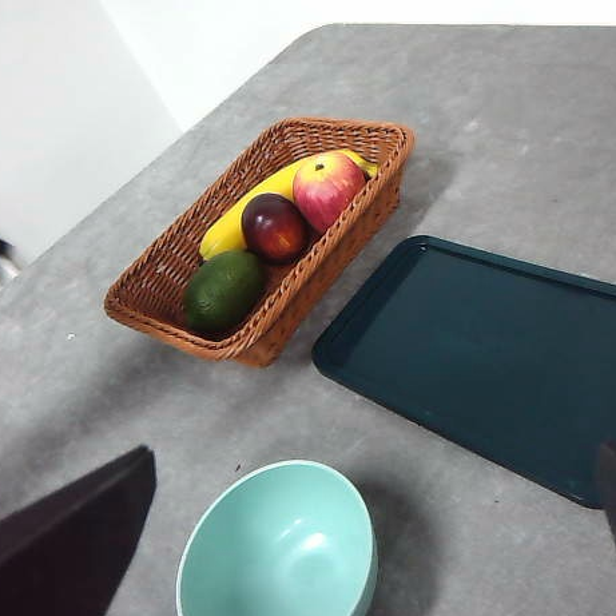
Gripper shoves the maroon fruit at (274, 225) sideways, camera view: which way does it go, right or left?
left
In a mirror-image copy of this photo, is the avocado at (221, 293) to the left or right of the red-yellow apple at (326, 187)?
right
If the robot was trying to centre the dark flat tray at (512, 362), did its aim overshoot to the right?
no
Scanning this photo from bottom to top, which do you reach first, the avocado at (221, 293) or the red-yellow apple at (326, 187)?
the avocado
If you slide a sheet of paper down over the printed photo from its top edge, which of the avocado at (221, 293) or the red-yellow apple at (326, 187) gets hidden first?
the red-yellow apple
